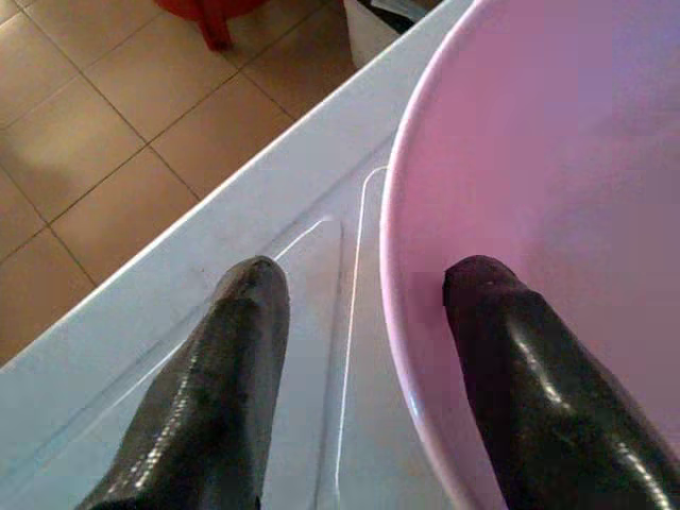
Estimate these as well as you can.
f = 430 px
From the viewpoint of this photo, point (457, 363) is 9.1 cm away.
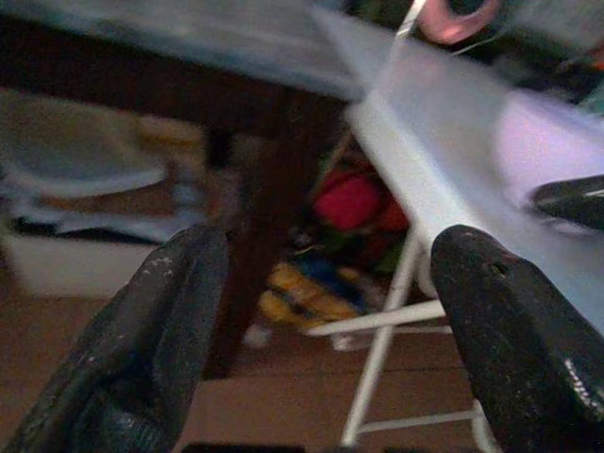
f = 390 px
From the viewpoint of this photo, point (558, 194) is 23.9 cm away.
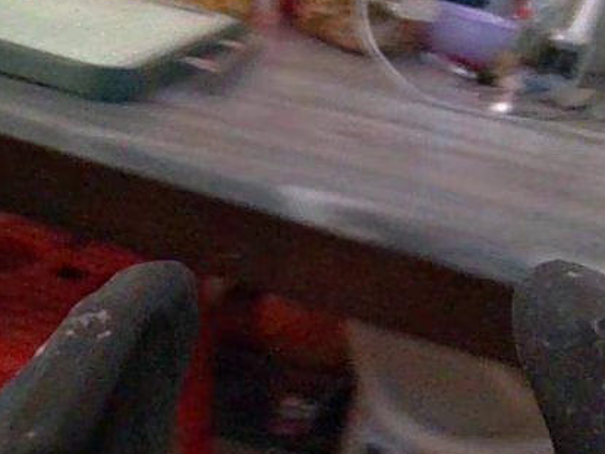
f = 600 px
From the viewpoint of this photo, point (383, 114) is 44.2 cm away.
